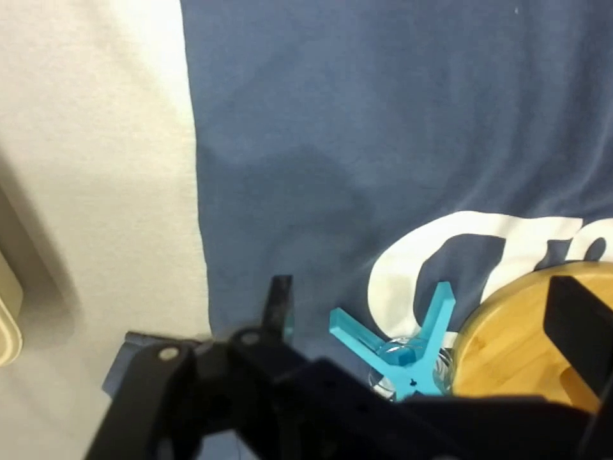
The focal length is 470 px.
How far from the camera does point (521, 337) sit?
0.302m

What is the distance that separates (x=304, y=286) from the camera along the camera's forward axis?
311 millimetres

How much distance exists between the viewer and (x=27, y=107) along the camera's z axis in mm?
270

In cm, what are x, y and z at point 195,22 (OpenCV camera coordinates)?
(-5.7, -10.6, 24.3)

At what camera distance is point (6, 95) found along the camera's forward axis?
0.878ft

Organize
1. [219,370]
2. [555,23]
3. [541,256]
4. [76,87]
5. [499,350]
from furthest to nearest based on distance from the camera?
[499,350]
[541,256]
[76,87]
[555,23]
[219,370]

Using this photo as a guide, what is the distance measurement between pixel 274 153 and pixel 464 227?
124 mm

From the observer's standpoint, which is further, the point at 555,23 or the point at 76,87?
the point at 76,87

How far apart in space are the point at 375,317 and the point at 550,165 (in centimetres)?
14.5

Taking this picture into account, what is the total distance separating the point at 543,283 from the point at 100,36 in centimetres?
29.0

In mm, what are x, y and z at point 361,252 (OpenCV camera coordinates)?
(35, 14, 297)

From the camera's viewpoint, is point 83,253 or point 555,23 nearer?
point 555,23

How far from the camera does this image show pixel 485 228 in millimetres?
282

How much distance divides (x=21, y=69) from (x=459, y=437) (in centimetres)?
28.3

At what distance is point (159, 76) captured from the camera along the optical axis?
25.7 cm

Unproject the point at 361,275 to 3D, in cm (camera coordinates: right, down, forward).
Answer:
(3.6, 2.9, 30.4)

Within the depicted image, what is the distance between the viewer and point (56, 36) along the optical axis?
9.94 inches

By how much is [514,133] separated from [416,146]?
0.055m

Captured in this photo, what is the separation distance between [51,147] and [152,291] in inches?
4.26

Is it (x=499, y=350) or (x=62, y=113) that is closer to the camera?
(x=62, y=113)

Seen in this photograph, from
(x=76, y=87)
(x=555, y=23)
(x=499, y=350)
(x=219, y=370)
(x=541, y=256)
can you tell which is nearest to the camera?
(x=219, y=370)

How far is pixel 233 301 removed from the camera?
0.319m

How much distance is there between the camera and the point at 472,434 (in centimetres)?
8.5
